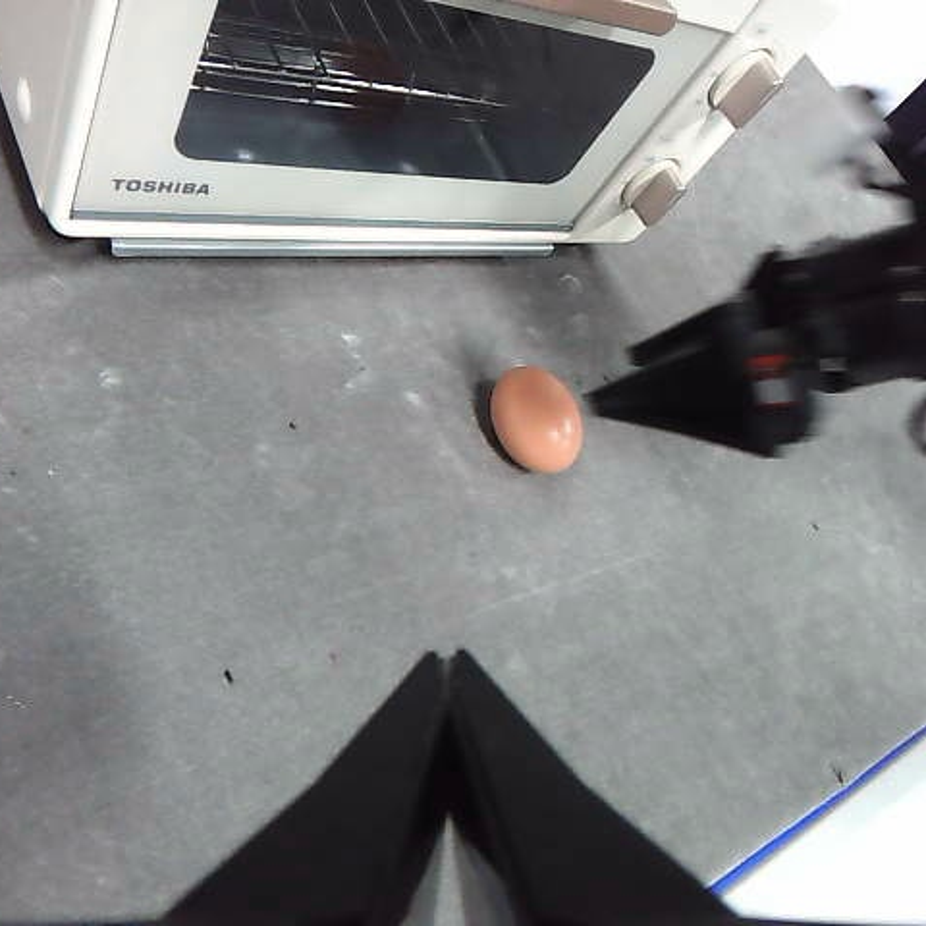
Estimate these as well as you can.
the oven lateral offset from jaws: left: 0.126 metres
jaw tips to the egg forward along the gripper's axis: 0.325 metres
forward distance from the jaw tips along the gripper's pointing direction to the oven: 0.244 metres
